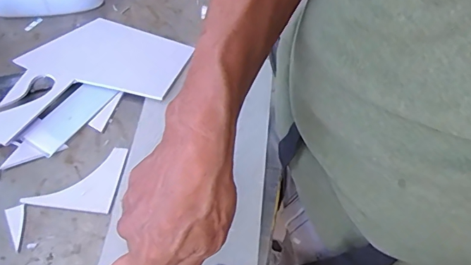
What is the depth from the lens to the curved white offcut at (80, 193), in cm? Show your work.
Edge pixels: (25, 203), (128, 149)
Real size across the view ~ 11.4 cm
Size in the image = sqrt((128 - 25)**2 + (203 - 149)**2) = 116 px
Focal length ~ 430 px
Distance from the camera = focal length * real size / size in the image = 430 * 11.4 / 116 = 42.3 cm
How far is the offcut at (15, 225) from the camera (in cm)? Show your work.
Edge pixels: (17, 205), (17, 252)
Real size across the view ~ 4.3 cm
Size in the image = 252 - 205 = 47 px
Distance from the camera = focal length * real size / size in the image = 430 * 4.3 / 47 = 39.3 cm
